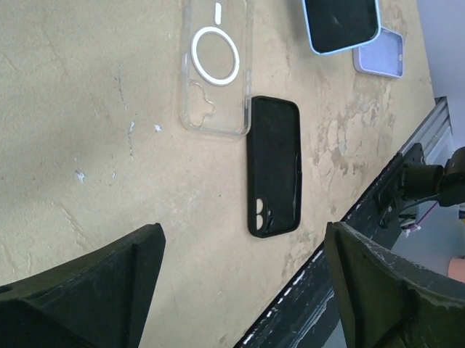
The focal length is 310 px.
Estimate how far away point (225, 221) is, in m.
0.312
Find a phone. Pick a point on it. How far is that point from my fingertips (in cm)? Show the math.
Where the fingertips would meet: pixel (245, 229), depth ≈ 14.8 cm
Phone: pixel (344, 22), depth ≈ 33.2 cm
Forward = object depth − fingertip depth = 33.2 − 14.8 = 18.4 cm
Right of the fingertips ≈ 9.6 cm
Down from the fingertips ≈ -19.1 cm
Straight-line distance = √(forward² + right² + down²) = √(18.4² + 9.6² + (-19.1)²) = 28.2 cm
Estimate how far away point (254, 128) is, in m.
0.328
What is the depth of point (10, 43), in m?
0.195
